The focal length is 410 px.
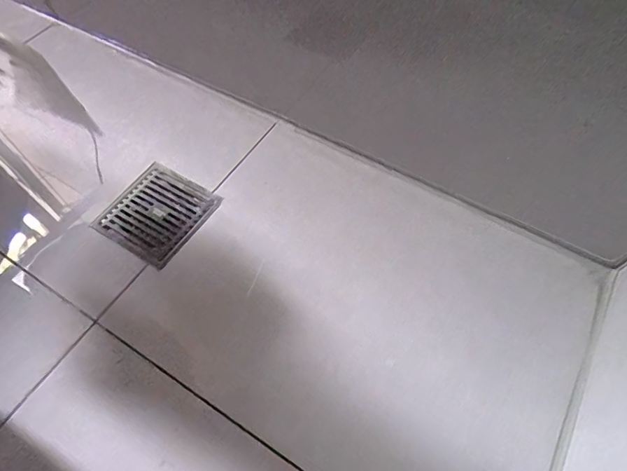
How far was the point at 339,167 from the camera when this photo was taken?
0.47 metres

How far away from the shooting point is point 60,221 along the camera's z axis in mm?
439

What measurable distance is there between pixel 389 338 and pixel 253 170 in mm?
231

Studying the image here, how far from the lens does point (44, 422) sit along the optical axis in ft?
1.12

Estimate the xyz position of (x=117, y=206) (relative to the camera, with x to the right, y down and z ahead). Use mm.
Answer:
(-216, -32, 455)

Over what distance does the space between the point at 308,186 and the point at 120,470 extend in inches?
12.28

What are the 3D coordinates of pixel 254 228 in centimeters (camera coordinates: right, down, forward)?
(-6.2, -0.7, 43.3)

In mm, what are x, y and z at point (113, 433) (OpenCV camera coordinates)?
(-165, 162, 340)

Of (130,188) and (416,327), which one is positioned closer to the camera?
(416,327)

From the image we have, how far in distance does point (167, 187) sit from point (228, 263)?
120mm

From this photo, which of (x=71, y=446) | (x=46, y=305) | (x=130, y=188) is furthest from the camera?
(x=130, y=188)

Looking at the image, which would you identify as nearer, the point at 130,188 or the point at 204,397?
the point at 204,397

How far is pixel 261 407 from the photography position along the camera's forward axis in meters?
0.35

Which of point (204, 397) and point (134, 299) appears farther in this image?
point (134, 299)

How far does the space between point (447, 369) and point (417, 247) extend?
0.12 meters

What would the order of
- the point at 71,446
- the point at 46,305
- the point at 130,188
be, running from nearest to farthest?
the point at 71,446 < the point at 46,305 < the point at 130,188

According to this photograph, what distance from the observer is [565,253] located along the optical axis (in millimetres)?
418

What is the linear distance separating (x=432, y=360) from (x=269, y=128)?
1.022 feet

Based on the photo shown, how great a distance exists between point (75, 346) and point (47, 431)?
7.0 centimetres

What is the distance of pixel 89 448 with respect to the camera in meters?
0.33

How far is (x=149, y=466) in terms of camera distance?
330 millimetres

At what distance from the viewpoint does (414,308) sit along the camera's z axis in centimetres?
39.5

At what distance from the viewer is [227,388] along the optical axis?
1.164ft
